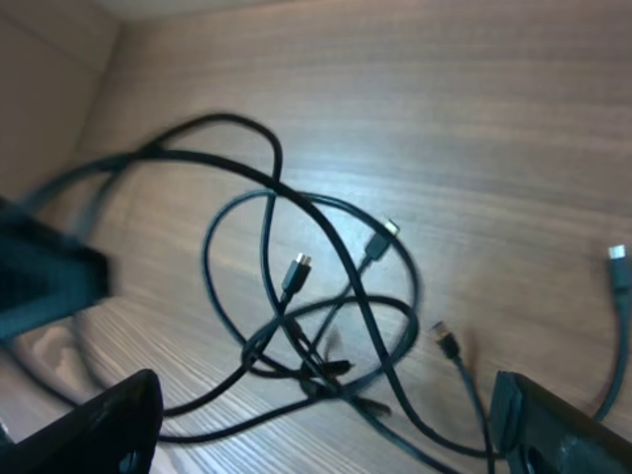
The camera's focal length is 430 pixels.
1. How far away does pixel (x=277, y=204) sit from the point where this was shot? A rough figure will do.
Approx. 530 millimetres.
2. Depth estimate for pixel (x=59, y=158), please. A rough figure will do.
Approx. 842 millimetres.
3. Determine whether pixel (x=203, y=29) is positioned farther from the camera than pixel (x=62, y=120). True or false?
False.
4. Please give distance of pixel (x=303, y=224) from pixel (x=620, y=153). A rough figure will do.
Approx. 314 millimetres.
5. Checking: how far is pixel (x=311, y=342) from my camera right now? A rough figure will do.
Approx. 456 millimetres.
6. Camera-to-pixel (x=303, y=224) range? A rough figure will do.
Approx. 500 millimetres.
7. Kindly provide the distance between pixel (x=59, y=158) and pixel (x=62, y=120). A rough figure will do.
Approx. 73 millimetres.
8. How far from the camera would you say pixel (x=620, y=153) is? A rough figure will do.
Approx. 335 millimetres.
